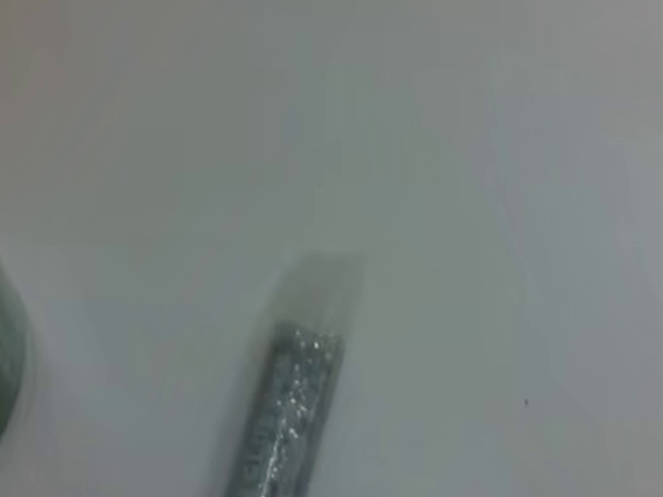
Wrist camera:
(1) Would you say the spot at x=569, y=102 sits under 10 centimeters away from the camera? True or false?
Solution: False
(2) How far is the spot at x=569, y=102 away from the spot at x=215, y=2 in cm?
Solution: About 7.8 centimeters
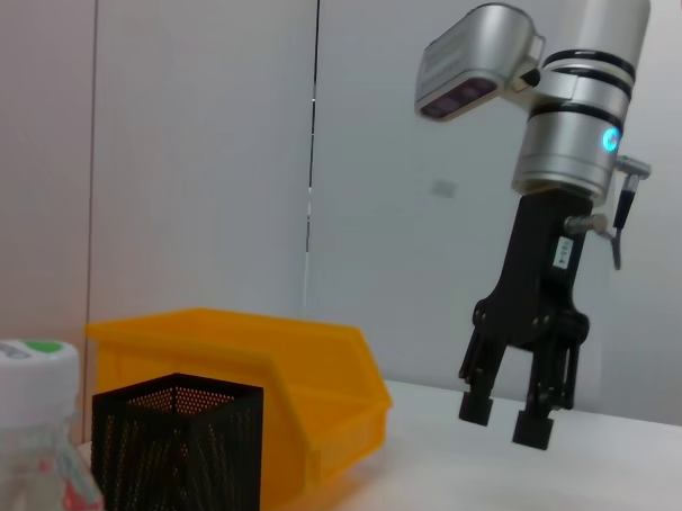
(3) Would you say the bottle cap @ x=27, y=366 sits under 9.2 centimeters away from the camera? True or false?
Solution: False
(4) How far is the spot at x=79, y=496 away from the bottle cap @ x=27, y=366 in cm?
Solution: About 4.5 centimeters
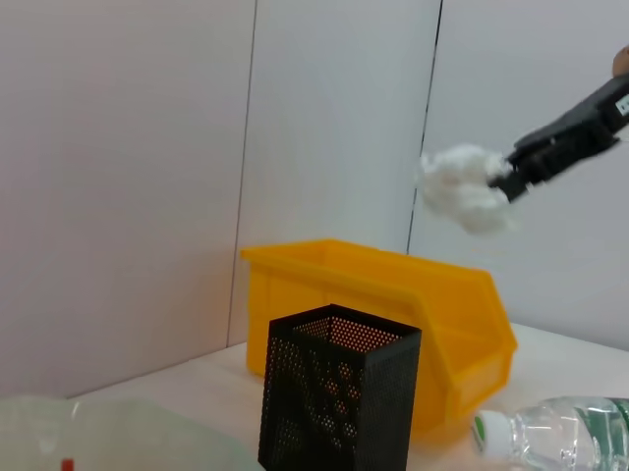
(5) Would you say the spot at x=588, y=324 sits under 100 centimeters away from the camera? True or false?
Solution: True
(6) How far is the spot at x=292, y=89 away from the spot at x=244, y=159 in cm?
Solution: About 10.2 centimeters
